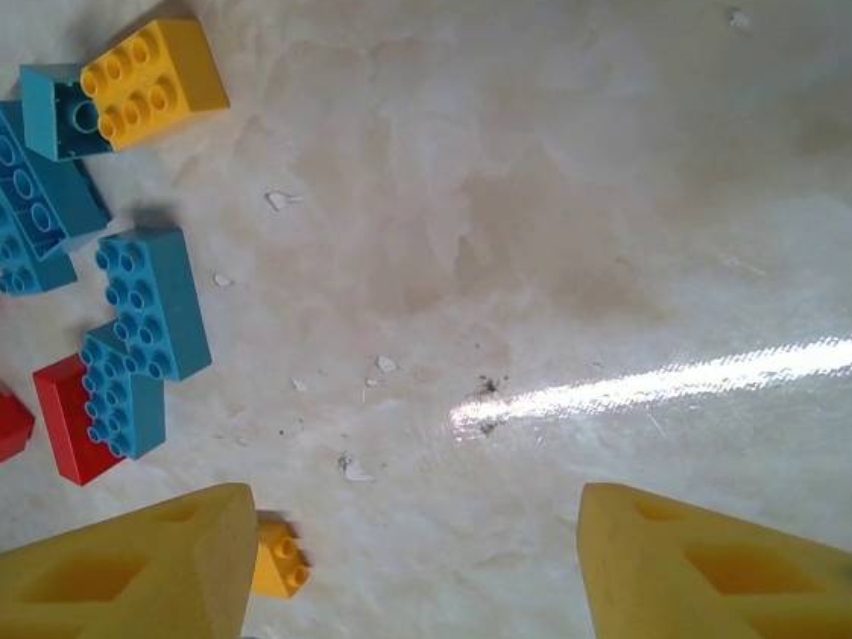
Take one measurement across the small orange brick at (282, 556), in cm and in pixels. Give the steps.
Physical size ≈ 3.5 cm
Edges: (279, 596), (285, 521)
Apparent size = sqrt((285 - 279)^2 + (596 - 521)^2) = 75 px
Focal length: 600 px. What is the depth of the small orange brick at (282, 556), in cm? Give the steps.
Distance from the camera = focal length * physical size / apparent size = 600 * 3.5 / 75 = 28.0 cm
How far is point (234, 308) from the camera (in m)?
0.252
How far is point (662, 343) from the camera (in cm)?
17.0
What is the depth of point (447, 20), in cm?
16.9
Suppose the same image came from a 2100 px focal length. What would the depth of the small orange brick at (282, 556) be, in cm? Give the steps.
Distance from the camera = focal length * physical size / apparent size = 2100 * 3.5 / 75 = 98.0 cm
